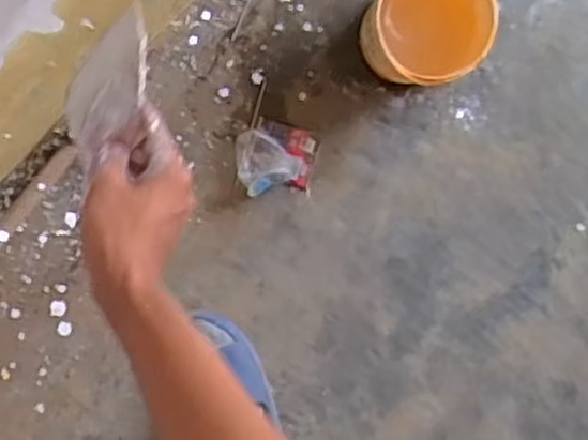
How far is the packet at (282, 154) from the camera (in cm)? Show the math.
Edges: (235, 152), (316, 152)
True span ≈ 12.4 cm
Span in pixels = 316 − 235 = 81 px
Focal length ≈ 800 px
Depth = focal length × true span / span in pixels = 800 × 12.4 / 81 = 122.5 cm
